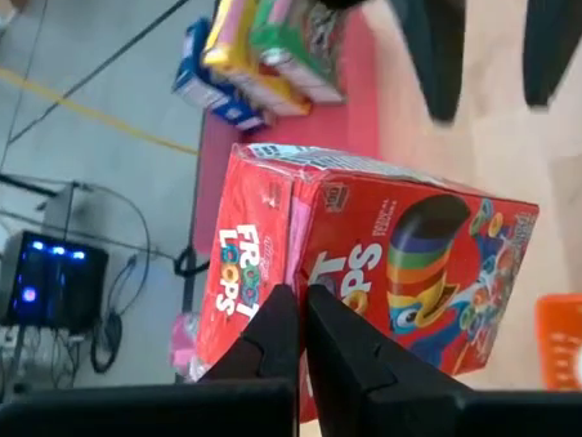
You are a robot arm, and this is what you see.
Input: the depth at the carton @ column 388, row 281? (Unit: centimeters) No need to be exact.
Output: Close to 13 centimeters.
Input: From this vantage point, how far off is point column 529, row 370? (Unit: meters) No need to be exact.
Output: Around 0.28 meters.
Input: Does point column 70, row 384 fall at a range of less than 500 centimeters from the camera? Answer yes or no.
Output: yes
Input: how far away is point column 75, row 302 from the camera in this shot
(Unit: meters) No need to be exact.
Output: It's roughly 2.20 meters from the lens.
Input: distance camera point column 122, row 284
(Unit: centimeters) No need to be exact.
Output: It's about 219 centimeters away.
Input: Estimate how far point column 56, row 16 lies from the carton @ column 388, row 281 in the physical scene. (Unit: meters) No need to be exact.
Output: It comes to 5.75 meters.
